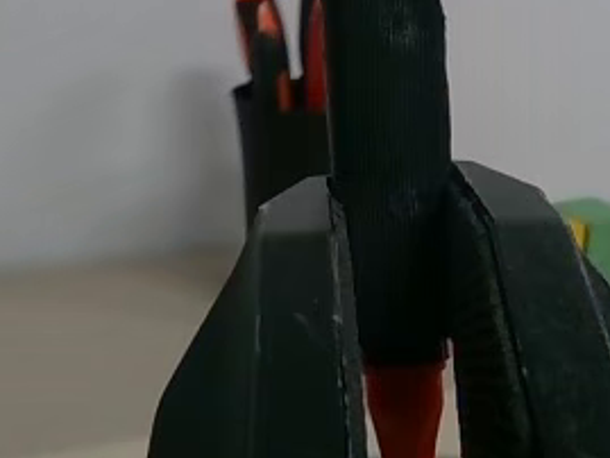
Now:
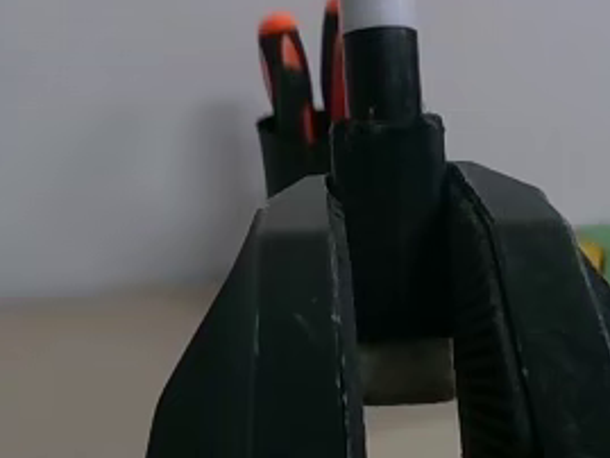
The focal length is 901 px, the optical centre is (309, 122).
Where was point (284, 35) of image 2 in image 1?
[261, 0]
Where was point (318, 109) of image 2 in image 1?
[295, 77]
